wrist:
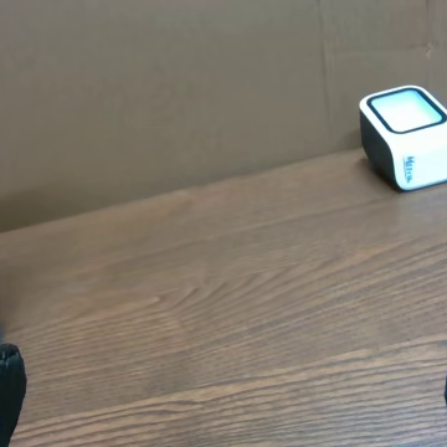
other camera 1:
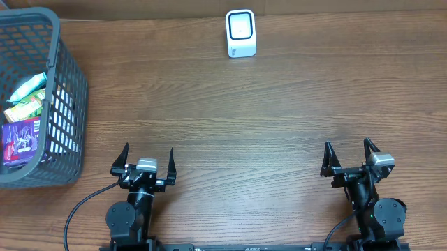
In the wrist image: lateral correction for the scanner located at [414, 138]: Right
